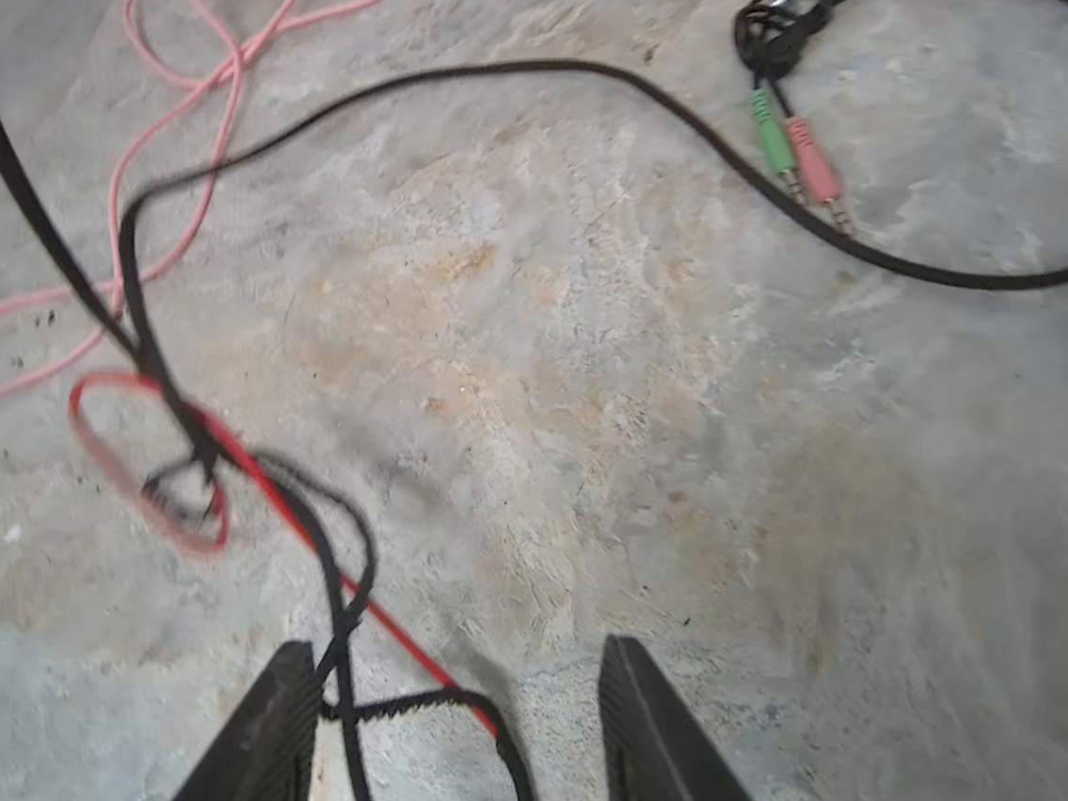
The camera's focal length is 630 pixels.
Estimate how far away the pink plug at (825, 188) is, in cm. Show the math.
Real size ≈ 4.7 cm
Edge pixels: (792, 119), (846, 232)
Size in the image = √((846 - 792)² + (232 - 119)²) = 125 px
Distance = focal length × real size / size in the image = 630 × 4.7 / 125 = 23.7 cm
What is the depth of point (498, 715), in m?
0.200
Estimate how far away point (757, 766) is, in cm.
17.6
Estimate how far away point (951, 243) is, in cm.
21.4
